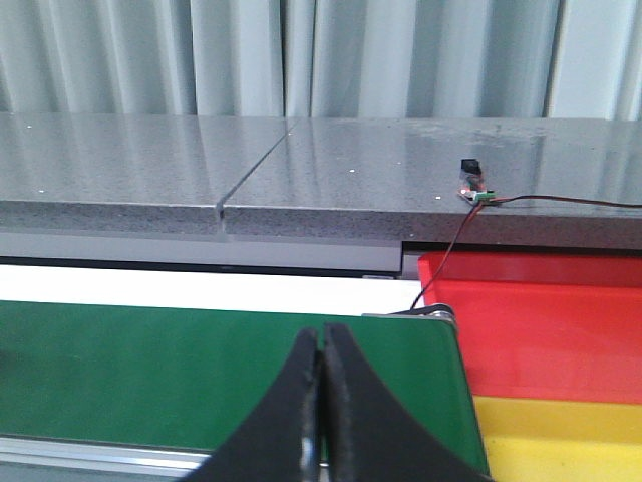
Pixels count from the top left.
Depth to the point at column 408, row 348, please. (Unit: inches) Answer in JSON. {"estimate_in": 14.7}
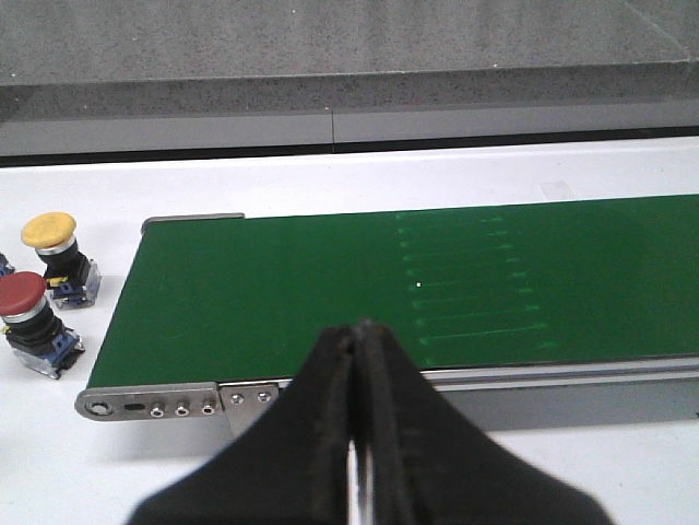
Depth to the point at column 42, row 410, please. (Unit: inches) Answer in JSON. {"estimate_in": 14.7}
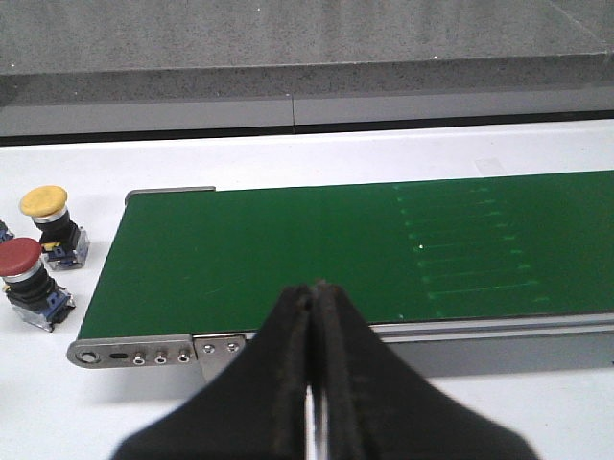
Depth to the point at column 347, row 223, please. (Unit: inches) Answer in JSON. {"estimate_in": 15.1}
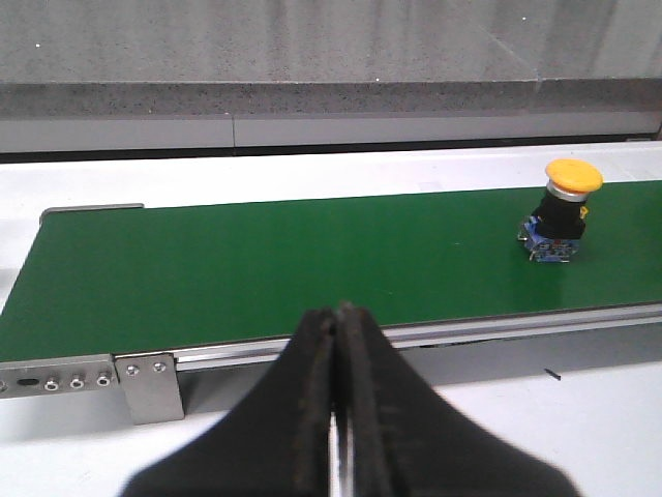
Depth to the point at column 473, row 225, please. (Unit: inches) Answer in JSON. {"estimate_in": 16.8}
